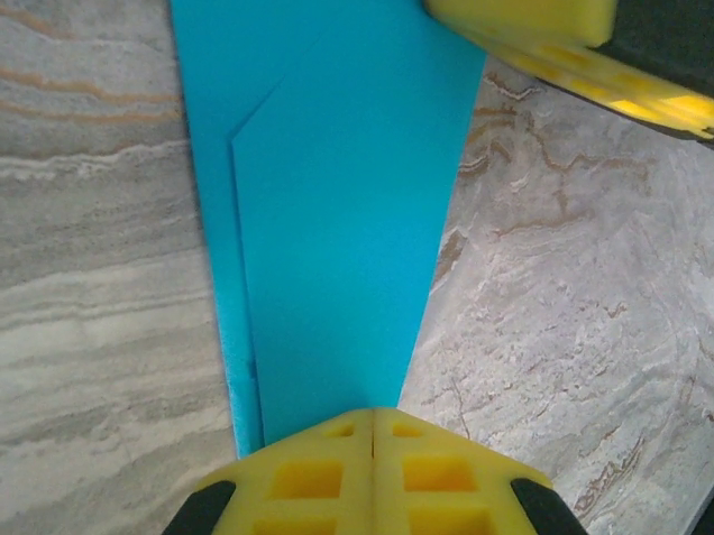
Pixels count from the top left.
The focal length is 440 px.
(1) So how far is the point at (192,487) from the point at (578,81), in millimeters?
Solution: 106mm
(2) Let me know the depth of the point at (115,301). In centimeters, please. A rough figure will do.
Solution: 7cm
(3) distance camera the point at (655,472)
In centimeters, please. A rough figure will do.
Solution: 19cm
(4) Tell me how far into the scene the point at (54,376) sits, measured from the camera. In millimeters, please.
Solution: 62mm
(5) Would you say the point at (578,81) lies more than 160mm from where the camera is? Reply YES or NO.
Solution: NO
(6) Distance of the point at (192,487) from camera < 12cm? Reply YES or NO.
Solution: YES
